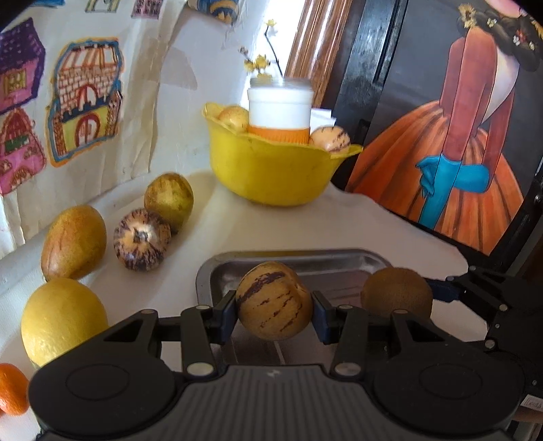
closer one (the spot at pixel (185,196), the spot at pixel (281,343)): the spot at pixel (281,343)
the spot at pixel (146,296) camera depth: 17.3 cm
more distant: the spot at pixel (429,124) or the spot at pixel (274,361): the spot at pixel (429,124)
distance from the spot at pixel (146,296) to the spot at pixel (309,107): 27.1 cm
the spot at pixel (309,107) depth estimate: 27.9 cm
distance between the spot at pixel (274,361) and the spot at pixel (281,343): 1.7 cm
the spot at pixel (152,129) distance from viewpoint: 24.7 cm
